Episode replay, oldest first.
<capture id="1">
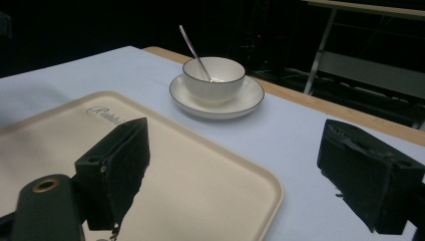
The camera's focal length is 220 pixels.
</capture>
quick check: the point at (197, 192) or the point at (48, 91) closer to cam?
the point at (197, 192)
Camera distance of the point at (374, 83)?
around 150.0 centimetres
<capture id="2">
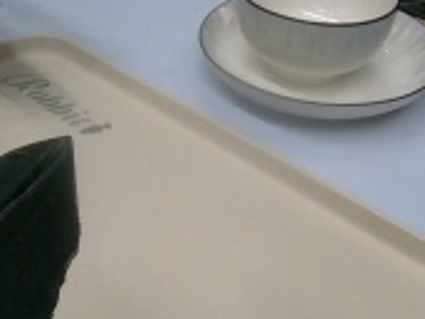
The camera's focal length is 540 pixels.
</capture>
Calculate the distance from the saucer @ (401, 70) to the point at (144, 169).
around 20.6 centimetres
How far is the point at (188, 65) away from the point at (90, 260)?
around 20.2 centimetres
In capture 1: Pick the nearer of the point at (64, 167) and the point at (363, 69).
the point at (64, 167)
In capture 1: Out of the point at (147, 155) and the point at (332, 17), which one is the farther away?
the point at (332, 17)
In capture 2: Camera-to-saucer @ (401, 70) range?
around 39.0 centimetres
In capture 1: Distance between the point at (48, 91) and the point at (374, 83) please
around 181.5 centimetres
